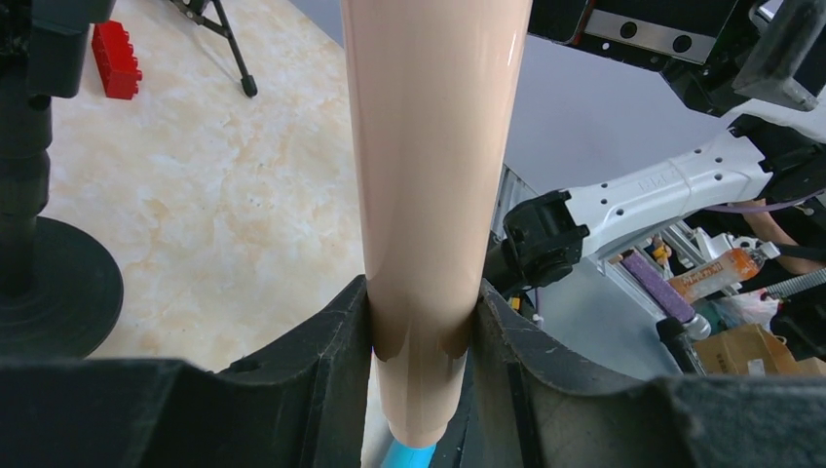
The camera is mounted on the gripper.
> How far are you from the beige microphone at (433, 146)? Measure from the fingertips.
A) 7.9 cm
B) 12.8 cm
A
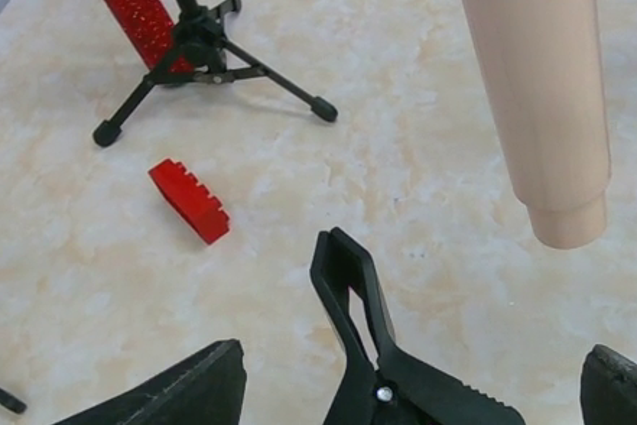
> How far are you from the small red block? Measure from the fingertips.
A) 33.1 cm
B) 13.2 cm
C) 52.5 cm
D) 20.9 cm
A
